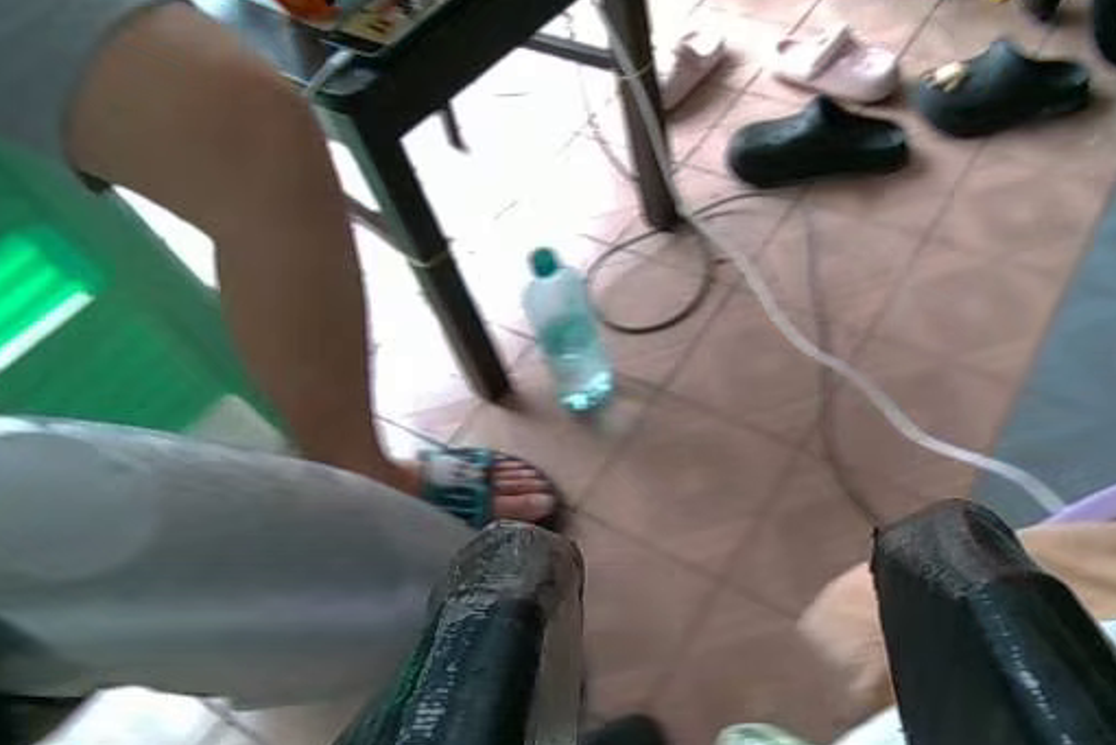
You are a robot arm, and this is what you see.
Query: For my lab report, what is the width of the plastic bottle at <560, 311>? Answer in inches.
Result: 2.6 in
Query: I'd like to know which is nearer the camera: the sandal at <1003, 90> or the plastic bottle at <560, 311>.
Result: The plastic bottle
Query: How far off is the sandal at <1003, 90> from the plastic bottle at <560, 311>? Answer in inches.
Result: 25.9 in
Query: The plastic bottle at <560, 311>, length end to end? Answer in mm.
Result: 194 mm
